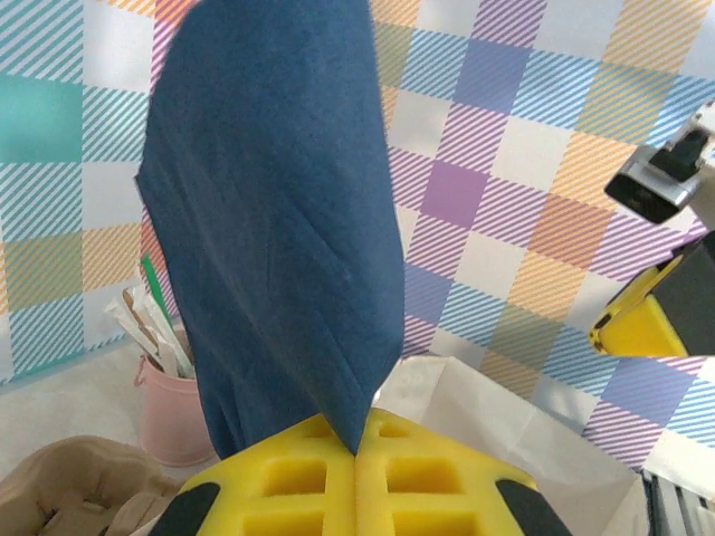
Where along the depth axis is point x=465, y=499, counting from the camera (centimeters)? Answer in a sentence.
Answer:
From the viewpoint of this photo, point x=465, y=499 is 5.9 cm away.
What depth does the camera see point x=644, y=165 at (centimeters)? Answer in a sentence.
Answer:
In this image, the depth of point x=644, y=165 is roughly 25.5 cm.
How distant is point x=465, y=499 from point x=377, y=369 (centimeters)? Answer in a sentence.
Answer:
The vector from point x=377, y=369 to point x=465, y=499 has a length of 2.6 cm.
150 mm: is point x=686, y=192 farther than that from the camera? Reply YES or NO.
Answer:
YES
